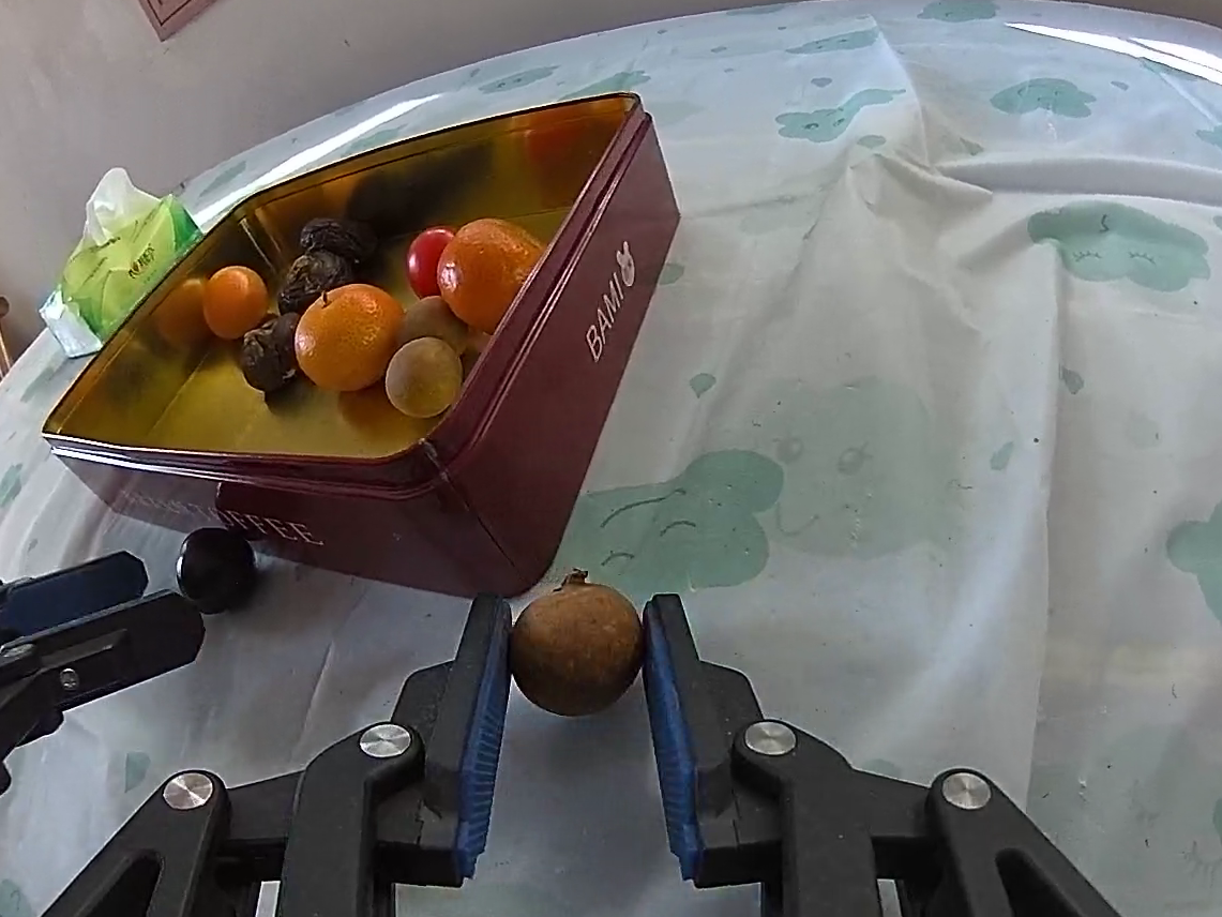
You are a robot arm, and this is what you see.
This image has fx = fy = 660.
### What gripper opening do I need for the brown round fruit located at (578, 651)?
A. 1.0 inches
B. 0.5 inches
A.

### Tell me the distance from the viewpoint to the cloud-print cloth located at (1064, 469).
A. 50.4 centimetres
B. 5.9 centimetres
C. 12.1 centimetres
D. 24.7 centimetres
C.

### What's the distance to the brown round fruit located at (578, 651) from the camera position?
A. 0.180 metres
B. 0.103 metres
B.

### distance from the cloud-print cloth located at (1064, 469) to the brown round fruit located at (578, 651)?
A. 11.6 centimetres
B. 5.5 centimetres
A.

